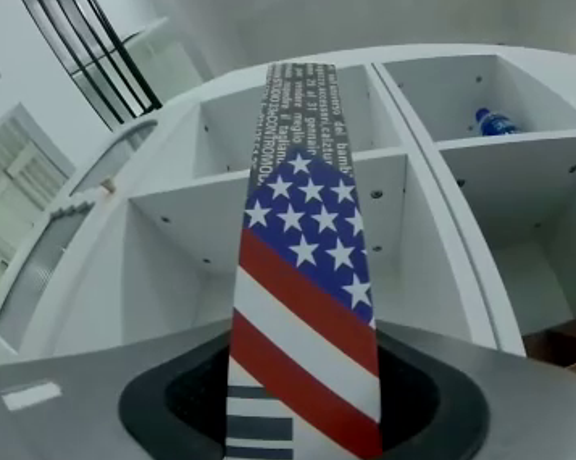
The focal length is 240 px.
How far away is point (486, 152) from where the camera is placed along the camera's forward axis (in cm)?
21.1

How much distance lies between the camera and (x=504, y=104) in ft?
1.137

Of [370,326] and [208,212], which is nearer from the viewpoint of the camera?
[370,326]

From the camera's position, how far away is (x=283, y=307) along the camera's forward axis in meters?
0.079

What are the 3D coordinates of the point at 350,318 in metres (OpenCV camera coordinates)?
(0.020, 0.029, 0.077)

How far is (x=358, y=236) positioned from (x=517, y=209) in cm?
35.9

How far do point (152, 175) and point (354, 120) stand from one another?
1.377 ft

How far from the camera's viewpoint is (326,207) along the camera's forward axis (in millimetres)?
93

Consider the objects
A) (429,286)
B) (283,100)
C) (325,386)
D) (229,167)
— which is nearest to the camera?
(325,386)

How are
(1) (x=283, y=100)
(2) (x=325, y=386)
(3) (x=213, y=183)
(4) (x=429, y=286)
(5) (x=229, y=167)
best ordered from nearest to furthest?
(2) (x=325, y=386)
(1) (x=283, y=100)
(4) (x=429, y=286)
(3) (x=213, y=183)
(5) (x=229, y=167)

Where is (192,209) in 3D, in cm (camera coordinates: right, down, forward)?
(-13.6, -2.8, 33.7)

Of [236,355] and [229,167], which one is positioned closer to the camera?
[236,355]

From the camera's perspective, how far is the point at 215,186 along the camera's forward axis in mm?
298

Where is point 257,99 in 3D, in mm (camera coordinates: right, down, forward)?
(-71, -285, 485)

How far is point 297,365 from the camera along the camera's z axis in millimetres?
71

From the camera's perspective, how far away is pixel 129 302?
0.323 m

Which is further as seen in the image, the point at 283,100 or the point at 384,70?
the point at 384,70

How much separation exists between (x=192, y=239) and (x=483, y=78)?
660mm

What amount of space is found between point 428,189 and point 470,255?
0.235 ft

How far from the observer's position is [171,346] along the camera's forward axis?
73mm

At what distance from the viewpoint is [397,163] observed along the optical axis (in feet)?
0.791

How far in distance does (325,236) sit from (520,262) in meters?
0.459

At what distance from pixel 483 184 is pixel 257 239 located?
0.303 m
